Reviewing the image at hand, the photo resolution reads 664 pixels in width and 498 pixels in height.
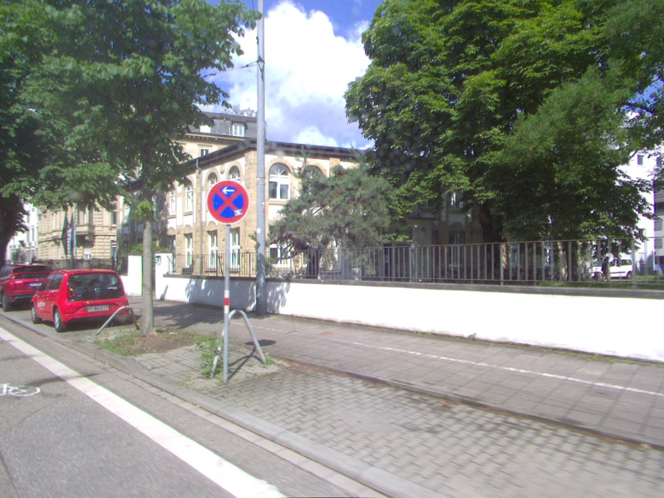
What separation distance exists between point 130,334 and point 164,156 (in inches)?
132

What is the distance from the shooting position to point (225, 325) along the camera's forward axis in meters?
9.62

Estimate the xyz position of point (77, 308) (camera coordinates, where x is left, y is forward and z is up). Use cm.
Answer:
(615, 973, -138)

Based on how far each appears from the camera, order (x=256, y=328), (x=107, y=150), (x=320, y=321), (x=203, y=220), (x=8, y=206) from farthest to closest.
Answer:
(x=203, y=220), (x=8, y=206), (x=320, y=321), (x=256, y=328), (x=107, y=150)

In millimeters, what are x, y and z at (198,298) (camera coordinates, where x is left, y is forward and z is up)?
(4758, 14439, -1704)

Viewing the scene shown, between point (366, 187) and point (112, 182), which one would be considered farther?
point (112, 182)

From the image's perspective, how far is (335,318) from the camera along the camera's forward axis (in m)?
9.88

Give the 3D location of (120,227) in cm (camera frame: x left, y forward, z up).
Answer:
(1883, 3597, 186)

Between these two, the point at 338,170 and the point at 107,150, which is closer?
the point at 107,150

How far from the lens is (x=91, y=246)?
43783 mm

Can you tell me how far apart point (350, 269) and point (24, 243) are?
67792 millimetres

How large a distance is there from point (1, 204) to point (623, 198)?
26621 millimetres

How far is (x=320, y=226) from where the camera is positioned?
15.8m

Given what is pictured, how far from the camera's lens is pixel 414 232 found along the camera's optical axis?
23.6 m

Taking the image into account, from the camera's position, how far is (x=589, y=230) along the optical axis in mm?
12934

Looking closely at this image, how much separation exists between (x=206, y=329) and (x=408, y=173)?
1402 cm

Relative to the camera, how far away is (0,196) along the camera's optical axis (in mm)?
19557

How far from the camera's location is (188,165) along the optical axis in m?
8.30

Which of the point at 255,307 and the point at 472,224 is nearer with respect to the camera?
the point at 255,307

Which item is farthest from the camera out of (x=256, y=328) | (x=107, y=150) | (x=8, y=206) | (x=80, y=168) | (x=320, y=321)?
(x=8, y=206)

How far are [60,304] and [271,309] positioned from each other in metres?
5.17

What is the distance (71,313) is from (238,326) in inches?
160

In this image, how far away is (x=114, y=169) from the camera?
1754cm
